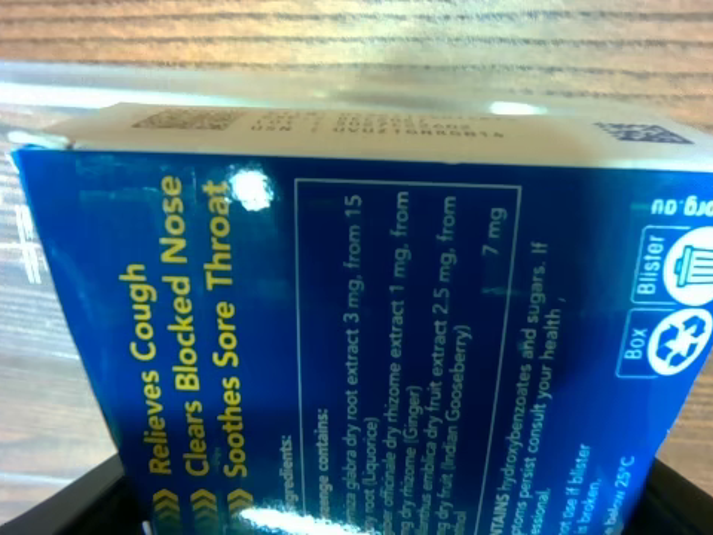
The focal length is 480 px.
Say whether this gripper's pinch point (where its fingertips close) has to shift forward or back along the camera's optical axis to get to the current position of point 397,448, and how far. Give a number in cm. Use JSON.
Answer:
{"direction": "back", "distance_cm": 3.2}

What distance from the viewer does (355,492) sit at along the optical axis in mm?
67

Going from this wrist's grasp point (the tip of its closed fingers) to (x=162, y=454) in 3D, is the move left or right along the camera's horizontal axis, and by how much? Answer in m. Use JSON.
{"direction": "left", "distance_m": 0.030}

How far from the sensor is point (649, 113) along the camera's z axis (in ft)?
0.561

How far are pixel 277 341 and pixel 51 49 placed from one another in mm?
193

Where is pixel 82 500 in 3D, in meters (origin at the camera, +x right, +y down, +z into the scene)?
(-0.035, 0.030, 0.063)

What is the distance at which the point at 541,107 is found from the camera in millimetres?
175

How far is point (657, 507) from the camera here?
0.203ft

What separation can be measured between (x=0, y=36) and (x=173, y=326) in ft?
0.653

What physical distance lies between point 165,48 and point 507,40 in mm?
127

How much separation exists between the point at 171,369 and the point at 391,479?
3.2 cm

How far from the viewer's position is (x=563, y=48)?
0.168 meters

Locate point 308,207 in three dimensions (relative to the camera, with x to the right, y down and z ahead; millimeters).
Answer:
(-5, -6, 52)

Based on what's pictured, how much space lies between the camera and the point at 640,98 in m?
0.170

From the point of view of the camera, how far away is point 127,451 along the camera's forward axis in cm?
6.6

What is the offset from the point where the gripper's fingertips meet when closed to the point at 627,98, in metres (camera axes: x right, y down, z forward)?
(0.095, -0.096, 0.076)

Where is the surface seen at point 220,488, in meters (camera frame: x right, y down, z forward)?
(-0.019, 0.031, 0.068)

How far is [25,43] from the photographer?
0.189 m

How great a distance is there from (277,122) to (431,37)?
0.439ft

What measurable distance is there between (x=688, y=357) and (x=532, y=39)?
0.147m

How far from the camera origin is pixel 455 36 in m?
0.171

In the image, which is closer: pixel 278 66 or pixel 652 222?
pixel 652 222

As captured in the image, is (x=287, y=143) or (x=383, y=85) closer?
(x=287, y=143)

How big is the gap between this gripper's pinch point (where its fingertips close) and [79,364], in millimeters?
192

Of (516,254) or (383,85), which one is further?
(383,85)
